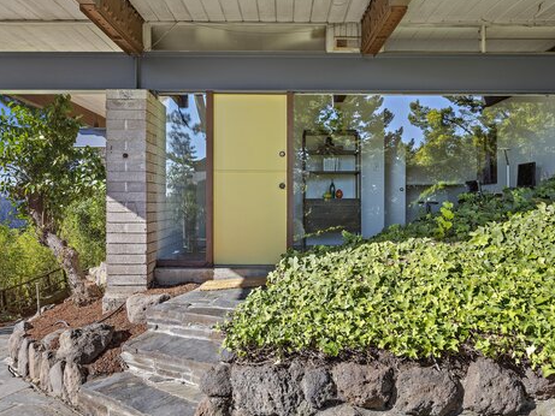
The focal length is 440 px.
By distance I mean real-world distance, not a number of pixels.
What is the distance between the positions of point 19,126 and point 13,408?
2.63 meters

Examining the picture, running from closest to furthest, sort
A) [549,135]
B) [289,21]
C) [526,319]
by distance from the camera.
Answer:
[526,319] < [289,21] < [549,135]

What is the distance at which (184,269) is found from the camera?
4599 millimetres

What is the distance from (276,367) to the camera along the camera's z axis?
2.45 metres

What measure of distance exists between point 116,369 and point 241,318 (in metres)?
1.14

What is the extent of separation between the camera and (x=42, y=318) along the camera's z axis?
431 centimetres

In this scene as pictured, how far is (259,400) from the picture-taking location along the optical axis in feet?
7.91

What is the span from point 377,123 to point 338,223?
1449 mm

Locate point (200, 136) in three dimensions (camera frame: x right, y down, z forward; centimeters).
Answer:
(-85, -79, 482)

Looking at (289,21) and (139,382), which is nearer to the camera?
(139,382)

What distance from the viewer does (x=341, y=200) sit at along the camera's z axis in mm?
5603

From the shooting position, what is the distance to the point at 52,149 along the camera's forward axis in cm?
440

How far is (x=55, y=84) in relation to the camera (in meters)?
4.52

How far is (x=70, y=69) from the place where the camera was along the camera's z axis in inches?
179

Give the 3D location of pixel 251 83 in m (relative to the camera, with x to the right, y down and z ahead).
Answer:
(-0.28, -1.33, 4.63)

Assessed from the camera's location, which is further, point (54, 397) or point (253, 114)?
point (253, 114)

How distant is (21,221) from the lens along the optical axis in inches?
208

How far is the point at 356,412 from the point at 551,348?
1.06 metres

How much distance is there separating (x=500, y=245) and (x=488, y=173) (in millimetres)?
3370

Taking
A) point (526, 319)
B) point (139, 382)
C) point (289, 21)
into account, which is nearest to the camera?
point (526, 319)

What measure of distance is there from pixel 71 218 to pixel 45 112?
10.1ft

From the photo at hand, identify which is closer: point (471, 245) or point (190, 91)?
point (471, 245)

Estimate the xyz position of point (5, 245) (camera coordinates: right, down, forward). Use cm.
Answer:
(-362, 50, 586)
